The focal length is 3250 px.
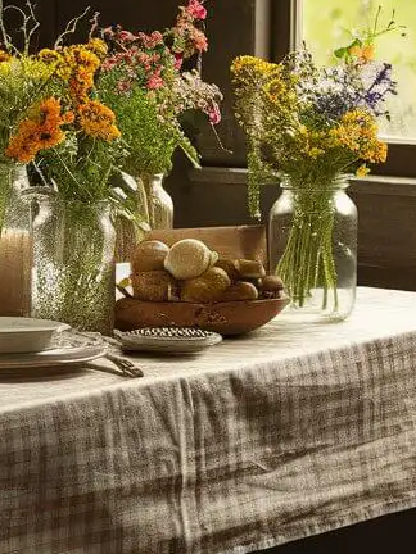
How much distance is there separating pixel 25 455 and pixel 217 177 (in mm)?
2529

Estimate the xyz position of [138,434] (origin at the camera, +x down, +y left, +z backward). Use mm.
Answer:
(229, 102, -4741)

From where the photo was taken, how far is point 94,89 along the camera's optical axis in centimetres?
552

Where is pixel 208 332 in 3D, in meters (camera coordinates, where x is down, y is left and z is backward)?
(0.09, 0.00, -5.25)

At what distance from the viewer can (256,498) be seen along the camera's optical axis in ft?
16.8

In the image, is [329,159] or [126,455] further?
[329,159]

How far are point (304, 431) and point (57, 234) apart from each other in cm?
51

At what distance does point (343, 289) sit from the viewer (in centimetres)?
576

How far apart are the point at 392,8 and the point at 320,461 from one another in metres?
1.65

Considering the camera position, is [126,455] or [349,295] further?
[349,295]

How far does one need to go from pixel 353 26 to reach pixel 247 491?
1946 millimetres

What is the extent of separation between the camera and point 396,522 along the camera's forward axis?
21.3 feet

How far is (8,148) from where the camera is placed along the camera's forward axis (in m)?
4.90

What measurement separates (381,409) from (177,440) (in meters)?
0.75

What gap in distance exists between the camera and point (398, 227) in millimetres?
6614

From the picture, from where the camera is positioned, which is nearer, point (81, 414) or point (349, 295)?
point (81, 414)

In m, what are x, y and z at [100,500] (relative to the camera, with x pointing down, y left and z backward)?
(0.32, 0.15, -4.67)

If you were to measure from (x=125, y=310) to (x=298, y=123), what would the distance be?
531 mm

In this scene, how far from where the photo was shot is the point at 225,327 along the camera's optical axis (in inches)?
211

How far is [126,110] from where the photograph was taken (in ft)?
18.4

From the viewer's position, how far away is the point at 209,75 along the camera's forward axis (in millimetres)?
7019
